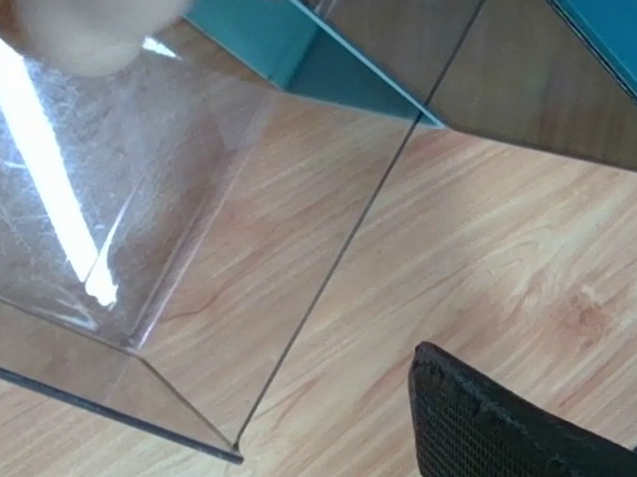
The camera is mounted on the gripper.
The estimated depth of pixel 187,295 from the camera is 0.308 metres.
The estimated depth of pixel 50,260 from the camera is 0.271 metres.
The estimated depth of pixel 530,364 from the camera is 0.443 metres.
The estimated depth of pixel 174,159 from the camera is 0.290 metres.
